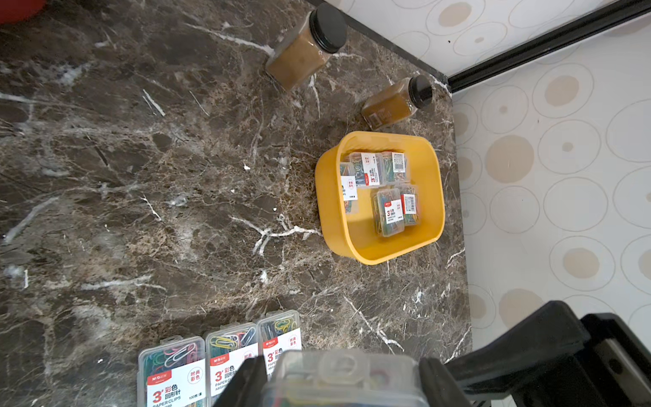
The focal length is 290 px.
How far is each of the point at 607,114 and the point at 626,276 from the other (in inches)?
11.37

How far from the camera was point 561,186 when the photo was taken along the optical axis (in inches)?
22.69

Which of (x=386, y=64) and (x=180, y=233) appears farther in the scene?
(x=386, y=64)

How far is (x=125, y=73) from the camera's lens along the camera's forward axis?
0.275 m

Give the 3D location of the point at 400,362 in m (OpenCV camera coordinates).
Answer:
(0.024, 0.047, 0.088)

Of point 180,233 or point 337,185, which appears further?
point 337,185

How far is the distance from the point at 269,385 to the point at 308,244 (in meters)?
0.300

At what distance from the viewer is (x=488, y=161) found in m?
0.692

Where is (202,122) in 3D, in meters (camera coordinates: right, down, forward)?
(-0.130, -0.080, 0.314)

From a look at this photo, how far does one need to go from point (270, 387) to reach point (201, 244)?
24.4 cm

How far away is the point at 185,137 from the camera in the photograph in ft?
0.990

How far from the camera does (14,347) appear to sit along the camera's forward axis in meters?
0.215

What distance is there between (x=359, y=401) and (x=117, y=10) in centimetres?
35.5

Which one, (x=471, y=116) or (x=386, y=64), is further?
(x=471, y=116)

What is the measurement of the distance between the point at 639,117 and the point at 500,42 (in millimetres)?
288

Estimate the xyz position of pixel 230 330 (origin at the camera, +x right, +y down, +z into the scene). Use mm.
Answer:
(-95, 120, 291)

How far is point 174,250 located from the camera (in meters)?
0.284

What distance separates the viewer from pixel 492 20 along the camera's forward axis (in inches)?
21.42

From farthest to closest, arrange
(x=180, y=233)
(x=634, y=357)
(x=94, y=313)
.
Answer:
(x=180, y=233) → (x=94, y=313) → (x=634, y=357)

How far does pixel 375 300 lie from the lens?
0.454 metres

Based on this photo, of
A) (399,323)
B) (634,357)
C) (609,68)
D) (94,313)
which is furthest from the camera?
(609,68)

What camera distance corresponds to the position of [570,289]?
56.1 centimetres

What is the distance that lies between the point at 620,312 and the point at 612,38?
0.488m
